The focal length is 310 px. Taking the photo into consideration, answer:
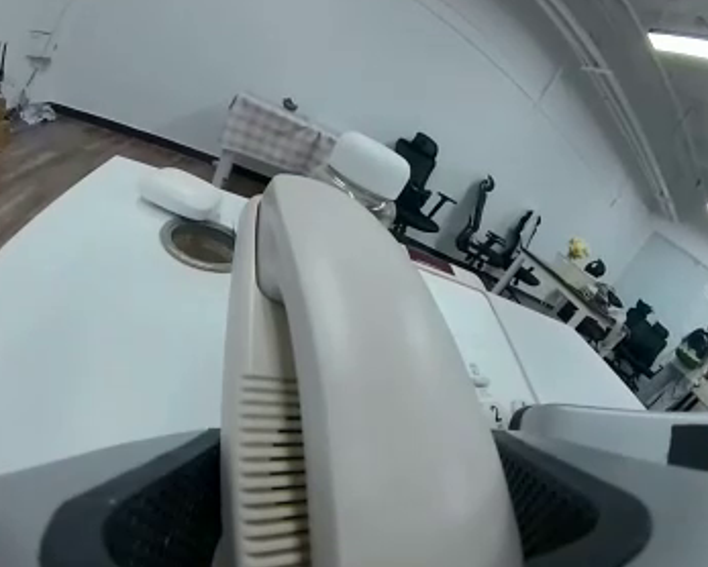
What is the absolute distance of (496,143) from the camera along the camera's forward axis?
2.906m

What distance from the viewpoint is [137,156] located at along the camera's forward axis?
1.897 metres

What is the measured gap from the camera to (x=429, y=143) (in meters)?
2.643

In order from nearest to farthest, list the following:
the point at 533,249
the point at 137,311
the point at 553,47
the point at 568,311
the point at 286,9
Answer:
the point at 137,311, the point at 286,9, the point at 553,47, the point at 568,311, the point at 533,249

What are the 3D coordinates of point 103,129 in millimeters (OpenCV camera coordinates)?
(-2044, -1255, 1951)

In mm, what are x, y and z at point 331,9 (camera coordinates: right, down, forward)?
(-184, -2145, 1931)

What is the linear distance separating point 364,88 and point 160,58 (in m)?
1.661

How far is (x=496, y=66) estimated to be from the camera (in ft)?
8.024

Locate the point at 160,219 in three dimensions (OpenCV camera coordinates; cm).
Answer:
(-13.3, -4.4, 19.0)

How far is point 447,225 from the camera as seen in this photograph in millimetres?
3351

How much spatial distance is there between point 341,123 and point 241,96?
4.420ft

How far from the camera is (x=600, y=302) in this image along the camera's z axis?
185.1cm

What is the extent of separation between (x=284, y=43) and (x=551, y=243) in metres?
4.048

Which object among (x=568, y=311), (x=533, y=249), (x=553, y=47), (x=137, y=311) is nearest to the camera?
(x=137, y=311)

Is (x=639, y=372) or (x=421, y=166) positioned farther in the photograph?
(x=639, y=372)

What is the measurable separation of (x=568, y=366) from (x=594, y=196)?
465.1 cm

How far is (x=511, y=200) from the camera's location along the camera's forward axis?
10.949 ft

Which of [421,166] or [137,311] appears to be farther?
[421,166]

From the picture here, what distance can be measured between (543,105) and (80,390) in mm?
3963

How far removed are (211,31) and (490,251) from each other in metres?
3.232

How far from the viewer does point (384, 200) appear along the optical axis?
221 millimetres

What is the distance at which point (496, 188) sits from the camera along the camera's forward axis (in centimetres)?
321.4

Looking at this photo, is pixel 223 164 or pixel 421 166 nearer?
pixel 223 164
